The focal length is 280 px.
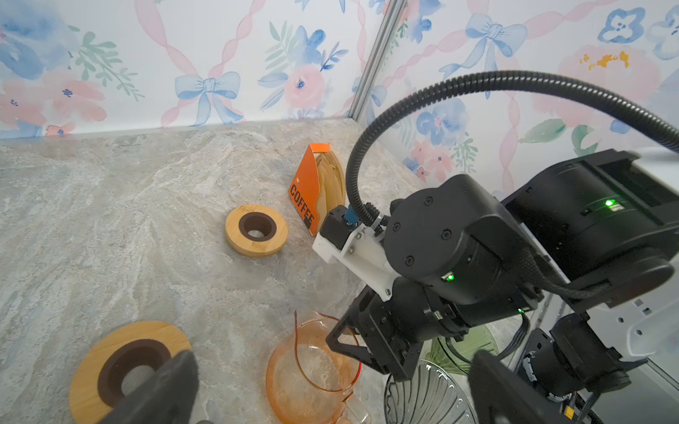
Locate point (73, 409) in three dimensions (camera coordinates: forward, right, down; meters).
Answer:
(0.252, -0.235, 0.162)

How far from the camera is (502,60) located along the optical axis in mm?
669

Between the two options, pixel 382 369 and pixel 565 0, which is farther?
pixel 565 0

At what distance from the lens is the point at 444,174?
0.844 meters

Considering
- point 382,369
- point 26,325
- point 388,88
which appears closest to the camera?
point 382,369

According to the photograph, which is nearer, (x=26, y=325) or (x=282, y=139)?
(x=26, y=325)

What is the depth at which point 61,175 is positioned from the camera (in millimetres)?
430

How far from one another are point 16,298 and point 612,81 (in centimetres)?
97.6

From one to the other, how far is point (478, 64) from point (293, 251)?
63.6cm

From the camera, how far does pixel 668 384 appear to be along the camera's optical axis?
0.592m

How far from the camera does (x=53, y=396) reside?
272 millimetres

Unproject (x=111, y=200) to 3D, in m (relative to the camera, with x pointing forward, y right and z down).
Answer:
(0.433, -0.353, -0.017)

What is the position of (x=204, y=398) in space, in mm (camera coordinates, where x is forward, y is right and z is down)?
(313, -147, 189)

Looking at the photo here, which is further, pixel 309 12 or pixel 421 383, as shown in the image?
pixel 309 12

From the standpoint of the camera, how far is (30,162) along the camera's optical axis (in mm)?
426

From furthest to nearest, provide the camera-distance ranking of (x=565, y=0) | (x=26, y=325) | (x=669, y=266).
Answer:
(x=565, y=0)
(x=26, y=325)
(x=669, y=266)

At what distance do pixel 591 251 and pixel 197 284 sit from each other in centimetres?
41.8

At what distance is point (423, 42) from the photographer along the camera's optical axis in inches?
31.30

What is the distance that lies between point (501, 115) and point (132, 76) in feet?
2.664

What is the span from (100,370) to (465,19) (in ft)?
3.023

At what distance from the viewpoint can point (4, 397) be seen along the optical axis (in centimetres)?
26.0

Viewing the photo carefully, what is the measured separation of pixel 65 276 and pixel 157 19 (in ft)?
1.382

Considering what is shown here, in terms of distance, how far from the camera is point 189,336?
0.347 metres
